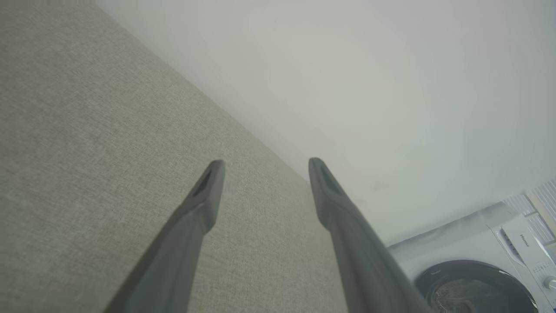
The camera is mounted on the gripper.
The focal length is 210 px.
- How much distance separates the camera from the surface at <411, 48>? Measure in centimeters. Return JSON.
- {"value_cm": 53.6}
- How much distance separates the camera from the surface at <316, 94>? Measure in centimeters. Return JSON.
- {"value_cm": 59.2}
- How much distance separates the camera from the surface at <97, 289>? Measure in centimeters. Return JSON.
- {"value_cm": 13.2}
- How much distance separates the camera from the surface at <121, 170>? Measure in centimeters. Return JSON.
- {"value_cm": 18.6}
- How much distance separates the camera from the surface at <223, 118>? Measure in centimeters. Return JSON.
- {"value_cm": 40.2}
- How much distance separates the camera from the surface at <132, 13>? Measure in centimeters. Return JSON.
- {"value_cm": 44.7}
